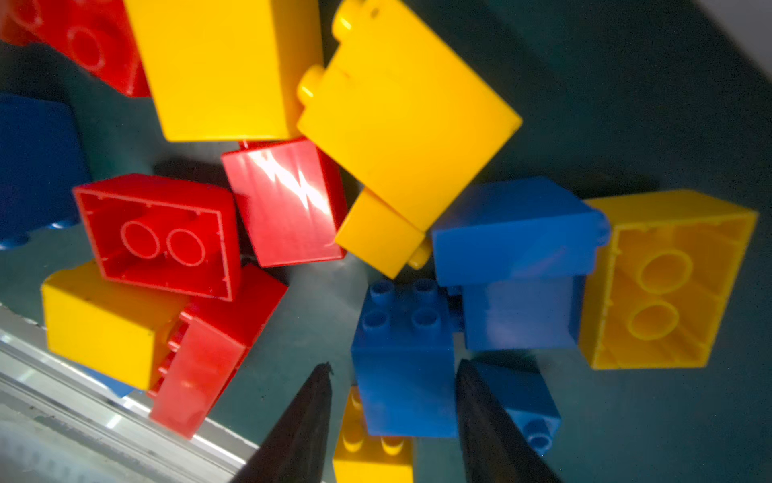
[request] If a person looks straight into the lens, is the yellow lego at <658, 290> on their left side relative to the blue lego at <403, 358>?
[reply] Yes.
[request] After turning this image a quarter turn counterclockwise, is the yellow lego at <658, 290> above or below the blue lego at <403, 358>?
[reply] Above.
